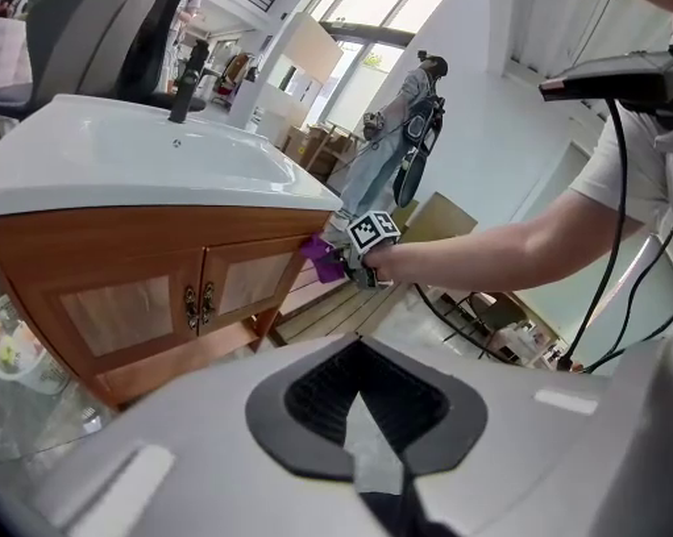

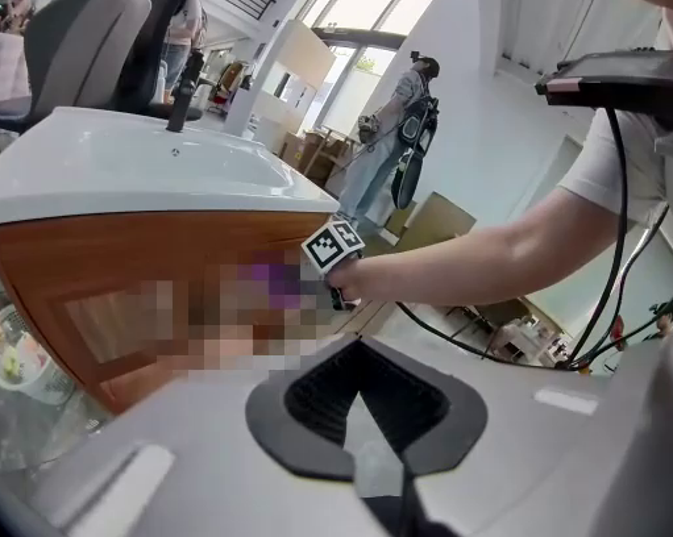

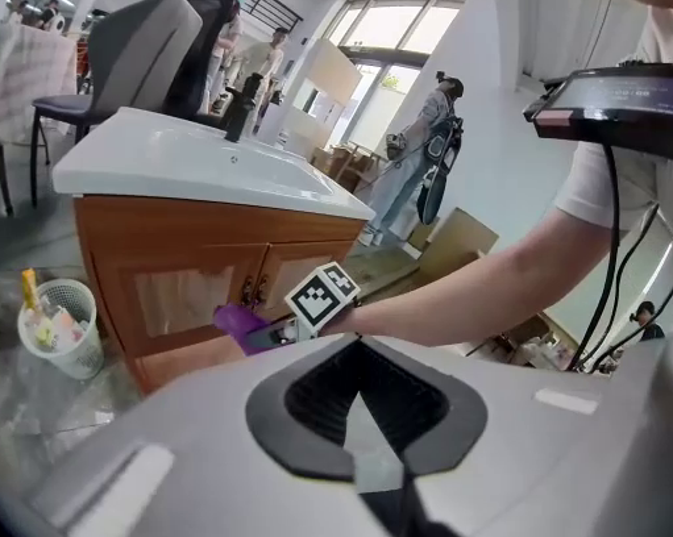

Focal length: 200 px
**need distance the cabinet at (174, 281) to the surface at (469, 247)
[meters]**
2.68 m

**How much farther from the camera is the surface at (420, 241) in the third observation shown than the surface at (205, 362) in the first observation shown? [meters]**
1.86 m

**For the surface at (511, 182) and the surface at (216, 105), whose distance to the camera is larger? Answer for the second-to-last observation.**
The surface at (216, 105)

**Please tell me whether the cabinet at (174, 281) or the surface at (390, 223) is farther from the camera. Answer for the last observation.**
The surface at (390, 223)

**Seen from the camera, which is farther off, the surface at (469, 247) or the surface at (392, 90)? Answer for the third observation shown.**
The surface at (392, 90)

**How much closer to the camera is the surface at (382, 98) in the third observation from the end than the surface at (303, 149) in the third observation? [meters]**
0.95 m

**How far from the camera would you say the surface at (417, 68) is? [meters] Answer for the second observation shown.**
0.98 m

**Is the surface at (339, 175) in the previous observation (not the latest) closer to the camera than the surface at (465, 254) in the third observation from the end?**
No

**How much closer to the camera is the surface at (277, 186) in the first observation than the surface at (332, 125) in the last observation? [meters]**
2.68 m

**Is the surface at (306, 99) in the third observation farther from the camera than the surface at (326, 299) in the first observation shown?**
Yes

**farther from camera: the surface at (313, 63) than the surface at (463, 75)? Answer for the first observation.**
Yes

